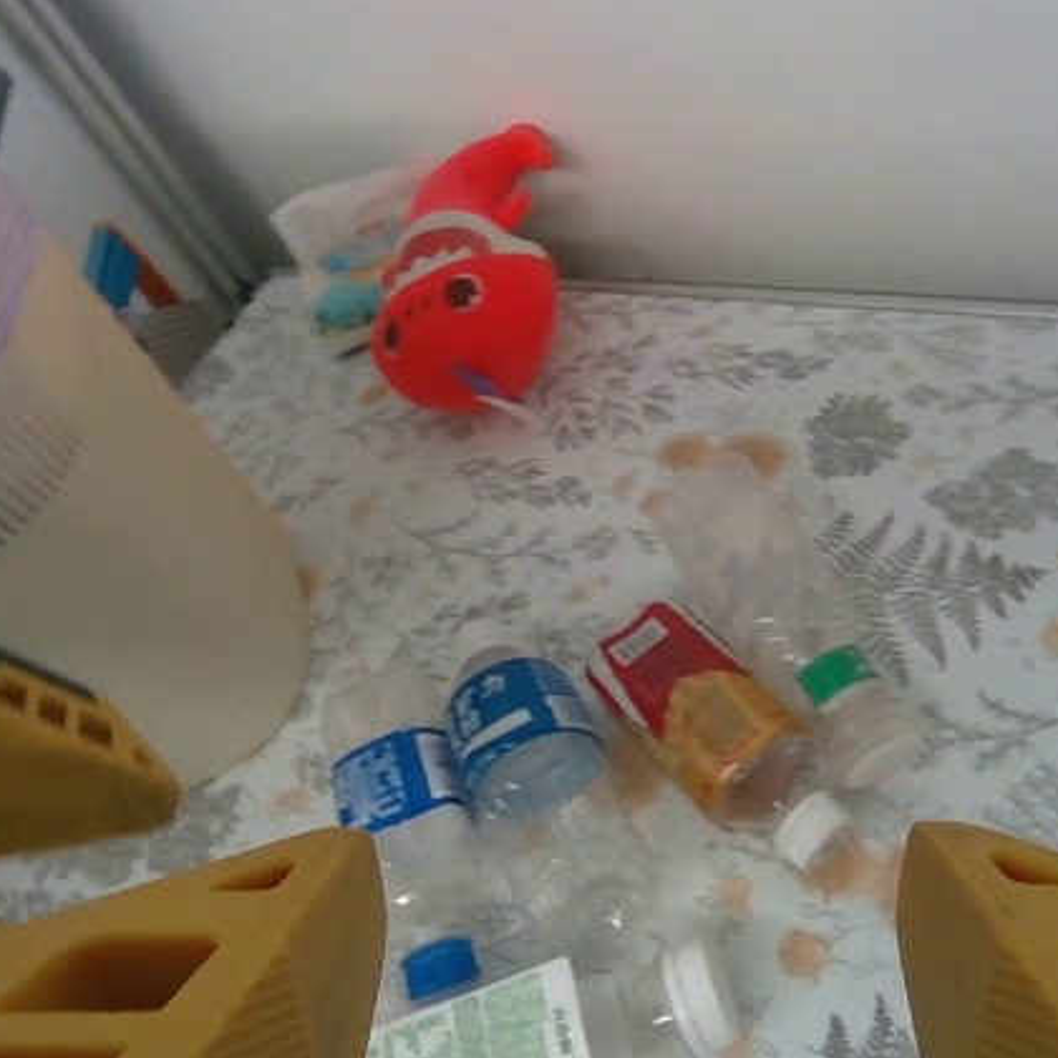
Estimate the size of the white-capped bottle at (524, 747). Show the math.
Physical span ≈ 16.4 cm
Opposite edges: (471, 626), (614, 949)
Span in pixels = √((614 - 471)² + (949 - 626)²) = 353 px
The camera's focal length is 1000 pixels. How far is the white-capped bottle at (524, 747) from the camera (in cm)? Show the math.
Depth = focal length · physical span / span in pixels = 1000 · 16.4 / 353 = 46.5 cm
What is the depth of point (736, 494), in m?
0.477
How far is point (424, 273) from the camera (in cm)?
60.7
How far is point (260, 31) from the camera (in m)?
0.709
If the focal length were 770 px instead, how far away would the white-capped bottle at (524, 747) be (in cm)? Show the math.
Depth = focal length · physical span / span in pixels = 770 · 16.4 / 353 = 35.8 cm
